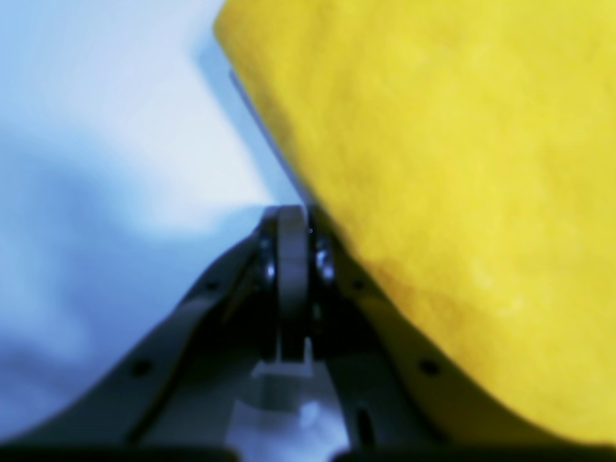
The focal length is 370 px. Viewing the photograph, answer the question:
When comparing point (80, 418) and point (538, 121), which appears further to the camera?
point (538, 121)

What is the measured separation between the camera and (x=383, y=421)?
68 mm

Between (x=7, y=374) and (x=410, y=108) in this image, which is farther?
(x=7, y=374)

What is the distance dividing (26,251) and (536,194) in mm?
163

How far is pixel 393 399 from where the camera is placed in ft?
0.20

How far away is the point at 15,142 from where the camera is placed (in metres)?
0.12

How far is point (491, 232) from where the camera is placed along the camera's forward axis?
9.2 cm

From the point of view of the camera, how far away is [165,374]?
59mm

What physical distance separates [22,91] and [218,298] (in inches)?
4.11

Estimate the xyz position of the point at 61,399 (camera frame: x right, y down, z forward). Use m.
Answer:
(-0.097, 0.067, 0.137)

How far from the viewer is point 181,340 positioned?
6.7cm

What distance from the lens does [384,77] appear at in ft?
0.31

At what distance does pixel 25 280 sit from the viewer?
0.13 meters

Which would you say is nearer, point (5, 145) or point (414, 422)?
point (414, 422)

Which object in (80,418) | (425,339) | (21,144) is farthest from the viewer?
(21,144)

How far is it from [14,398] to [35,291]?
49 mm

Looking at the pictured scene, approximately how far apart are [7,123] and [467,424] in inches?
6.14

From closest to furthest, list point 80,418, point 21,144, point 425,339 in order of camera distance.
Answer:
1. point 80,418
2. point 425,339
3. point 21,144

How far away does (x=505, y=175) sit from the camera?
9.3 centimetres

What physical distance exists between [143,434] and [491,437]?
1.94 inches

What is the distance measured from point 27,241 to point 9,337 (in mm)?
40

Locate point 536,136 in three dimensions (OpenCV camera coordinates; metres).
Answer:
(0.055, -0.023, 0.092)

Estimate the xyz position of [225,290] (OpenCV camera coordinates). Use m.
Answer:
(-0.019, 0.014, 0.083)
